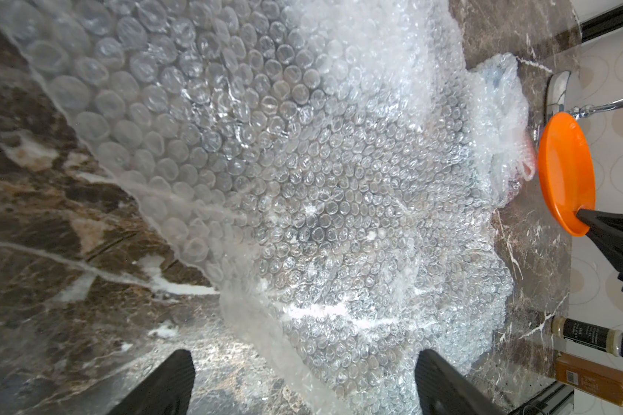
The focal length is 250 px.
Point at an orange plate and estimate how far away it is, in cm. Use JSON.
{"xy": [566, 172], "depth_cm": 35.6}
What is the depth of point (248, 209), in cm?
15.0
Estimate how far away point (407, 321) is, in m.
0.23
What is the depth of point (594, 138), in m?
0.57
